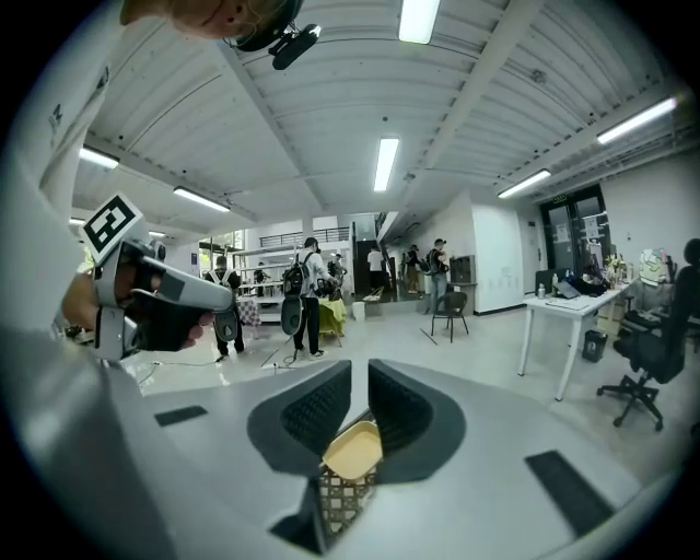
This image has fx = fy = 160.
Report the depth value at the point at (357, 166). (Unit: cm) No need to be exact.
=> Roughly 246 centimeters from the viewpoint.
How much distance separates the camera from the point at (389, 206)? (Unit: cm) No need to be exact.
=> The point at (389, 206) sits about 388 centimeters away.
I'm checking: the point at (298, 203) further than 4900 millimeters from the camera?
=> nope
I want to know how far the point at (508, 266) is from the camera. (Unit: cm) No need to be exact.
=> It's 292 centimeters away.
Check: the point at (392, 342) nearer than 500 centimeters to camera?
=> yep
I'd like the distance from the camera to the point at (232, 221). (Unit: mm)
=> I'd say 3835 millimeters.
